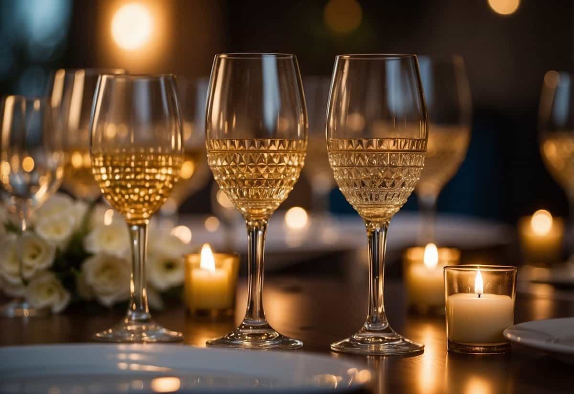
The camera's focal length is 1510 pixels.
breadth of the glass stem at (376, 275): 1.1 cm
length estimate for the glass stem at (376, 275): 7.8 cm
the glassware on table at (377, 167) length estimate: 21.2 cm
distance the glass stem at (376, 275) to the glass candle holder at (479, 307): 7.6 cm
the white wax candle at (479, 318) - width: 4.8 cm
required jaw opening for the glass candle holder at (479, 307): 4.8 cm
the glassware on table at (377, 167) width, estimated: 6.5 cm
